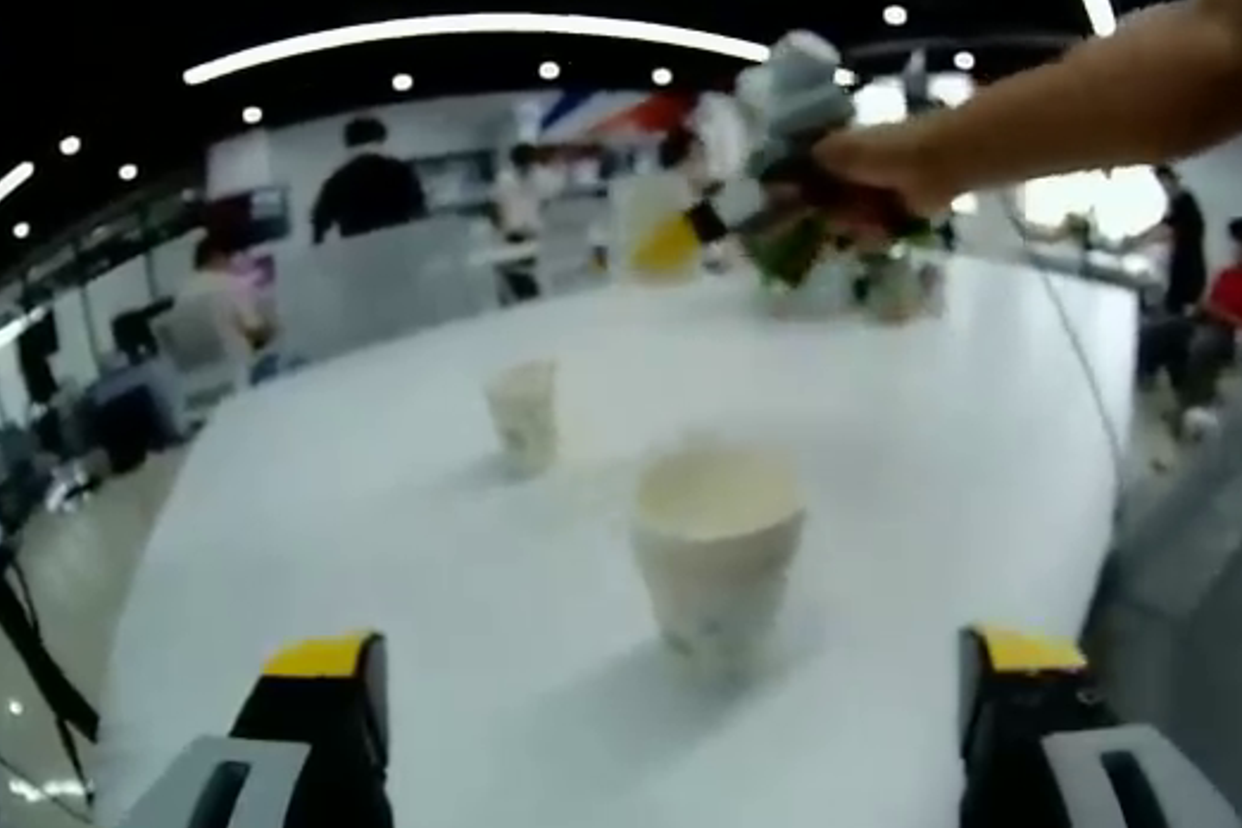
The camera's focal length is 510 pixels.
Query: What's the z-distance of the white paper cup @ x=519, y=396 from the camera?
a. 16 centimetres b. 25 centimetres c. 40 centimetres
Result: c. 40 centimetres
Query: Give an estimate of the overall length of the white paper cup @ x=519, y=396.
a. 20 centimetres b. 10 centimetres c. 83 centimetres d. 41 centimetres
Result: b. 10 centimetres
